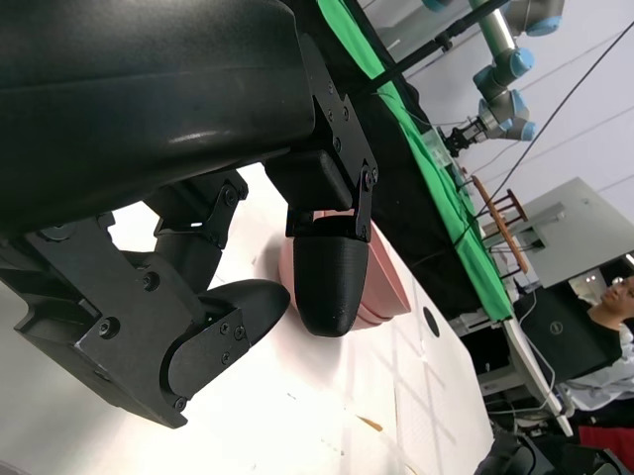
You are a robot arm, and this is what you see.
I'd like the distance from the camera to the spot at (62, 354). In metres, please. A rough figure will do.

0.08 metres.

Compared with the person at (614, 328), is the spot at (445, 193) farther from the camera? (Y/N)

N

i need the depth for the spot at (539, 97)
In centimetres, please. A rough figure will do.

Its depth is about 212 centimetres.

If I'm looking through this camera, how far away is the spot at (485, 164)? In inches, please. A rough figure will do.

That's 88 inches.

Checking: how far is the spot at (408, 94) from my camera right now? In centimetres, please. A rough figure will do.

About 131 centimetres from the camera.

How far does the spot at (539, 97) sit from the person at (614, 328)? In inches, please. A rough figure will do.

About 50 inches.

